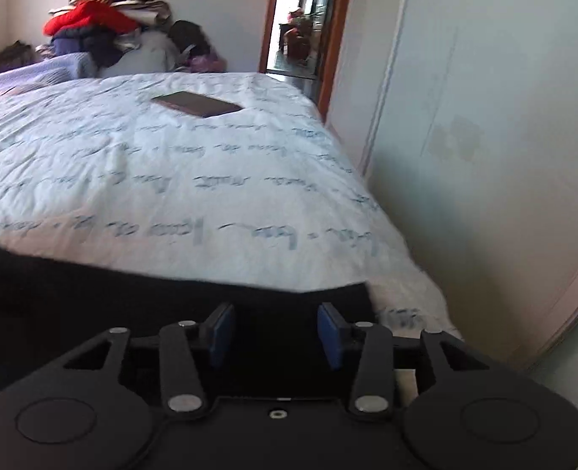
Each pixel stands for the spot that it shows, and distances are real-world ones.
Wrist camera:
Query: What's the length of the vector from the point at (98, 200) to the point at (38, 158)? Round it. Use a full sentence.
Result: From the point at (98, 200) to the point at (38, 158) it is 16 cm.
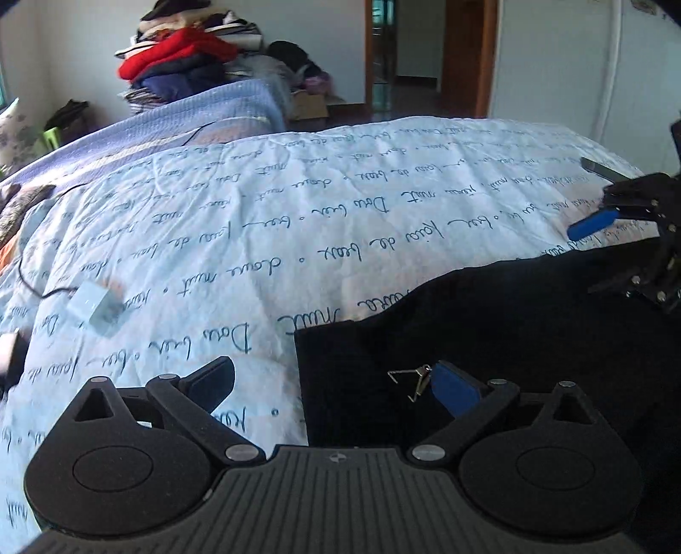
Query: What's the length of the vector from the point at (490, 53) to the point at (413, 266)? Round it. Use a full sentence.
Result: From the point at (490, 53) to the point at (413, 266) it is 164 cm.
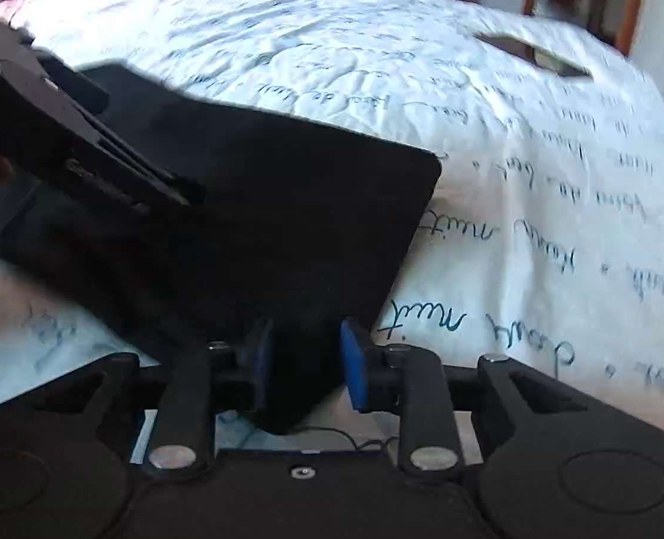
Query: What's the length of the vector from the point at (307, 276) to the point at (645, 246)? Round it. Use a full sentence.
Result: From the point at (307, 276) to the point at (645, 246) it is 20 cm.
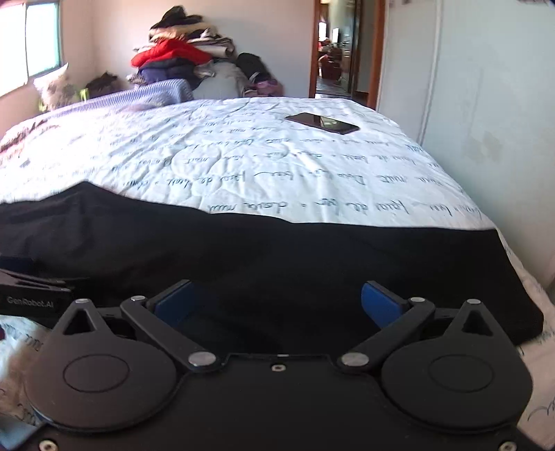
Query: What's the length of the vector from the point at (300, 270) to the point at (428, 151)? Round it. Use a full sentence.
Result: From the point at (300, 270) to the point at (428, 151) it is 88 cm.
